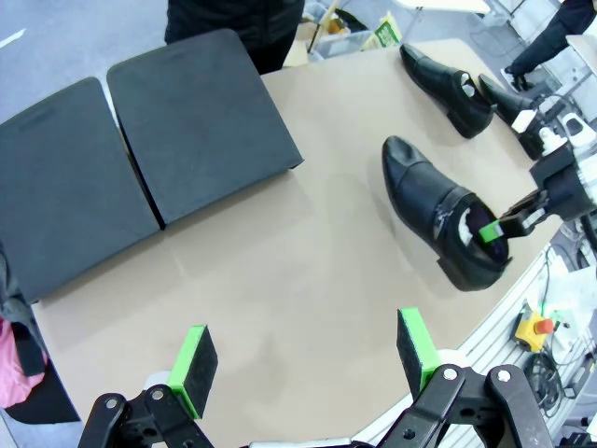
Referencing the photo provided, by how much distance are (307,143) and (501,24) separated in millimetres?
4067

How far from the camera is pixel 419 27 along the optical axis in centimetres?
239.7

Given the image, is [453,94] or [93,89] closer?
[93,89]

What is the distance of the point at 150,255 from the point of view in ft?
1.464

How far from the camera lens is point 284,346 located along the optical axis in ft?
1.473

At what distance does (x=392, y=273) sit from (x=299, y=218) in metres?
0.171

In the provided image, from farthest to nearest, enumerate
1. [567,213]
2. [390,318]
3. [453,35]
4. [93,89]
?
[453,35] → [390,318] → [93,89] → [567,213]

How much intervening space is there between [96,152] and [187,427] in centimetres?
41.0

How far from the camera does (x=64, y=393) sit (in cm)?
70.2

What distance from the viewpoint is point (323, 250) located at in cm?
50.8

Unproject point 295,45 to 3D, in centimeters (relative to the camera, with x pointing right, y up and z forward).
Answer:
(-2.6, 94.5, 156.2)

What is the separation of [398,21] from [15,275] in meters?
2.909

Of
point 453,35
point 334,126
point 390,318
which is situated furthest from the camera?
point 453,35

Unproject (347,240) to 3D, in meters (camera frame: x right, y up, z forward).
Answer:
(0.074, -0.017, 0.524)

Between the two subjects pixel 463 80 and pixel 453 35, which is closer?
pixel 463 80

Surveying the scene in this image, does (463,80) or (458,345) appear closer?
(458,345)

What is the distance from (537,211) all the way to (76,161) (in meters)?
0.584

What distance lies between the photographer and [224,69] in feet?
1.489

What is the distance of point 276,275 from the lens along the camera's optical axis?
480 millimetres

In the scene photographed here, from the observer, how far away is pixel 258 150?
46.1 cm

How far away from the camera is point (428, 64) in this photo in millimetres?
654

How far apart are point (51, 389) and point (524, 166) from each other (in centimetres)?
138.9

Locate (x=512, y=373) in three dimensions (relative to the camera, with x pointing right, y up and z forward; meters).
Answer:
(0.065, -0.044, 0.083)
